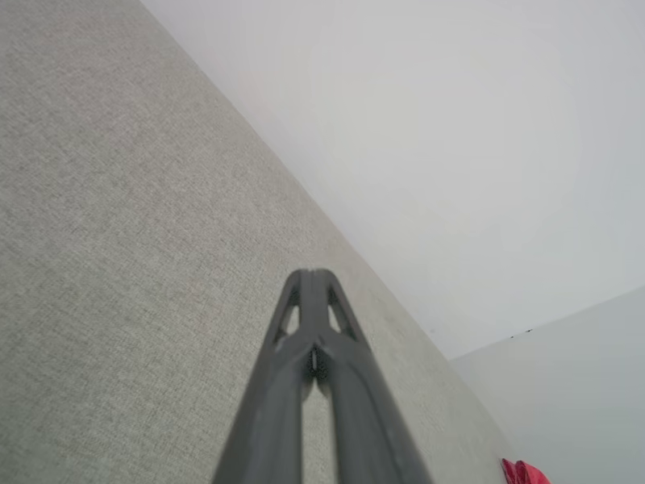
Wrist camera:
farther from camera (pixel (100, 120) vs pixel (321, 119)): Pixel (321, 119)
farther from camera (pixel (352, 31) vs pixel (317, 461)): Pixel (352, 31)
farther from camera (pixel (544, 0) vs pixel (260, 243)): Pixel (544, 0)
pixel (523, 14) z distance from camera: 470 millimetres
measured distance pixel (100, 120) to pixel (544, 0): 510 millimetres
